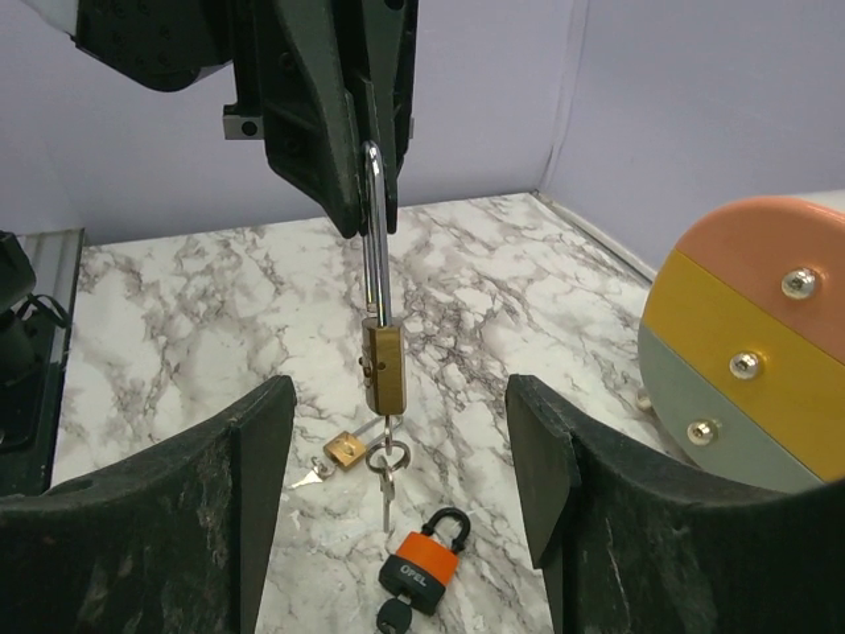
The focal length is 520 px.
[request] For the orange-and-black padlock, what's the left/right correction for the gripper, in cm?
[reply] 0.2 cm right
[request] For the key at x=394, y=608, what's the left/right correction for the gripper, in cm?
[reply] 1.4 cm left
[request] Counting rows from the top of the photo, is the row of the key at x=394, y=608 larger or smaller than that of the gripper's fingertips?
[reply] larger
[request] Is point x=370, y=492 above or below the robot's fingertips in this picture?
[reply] below
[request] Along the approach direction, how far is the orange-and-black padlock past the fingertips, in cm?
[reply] about 1.1 cm
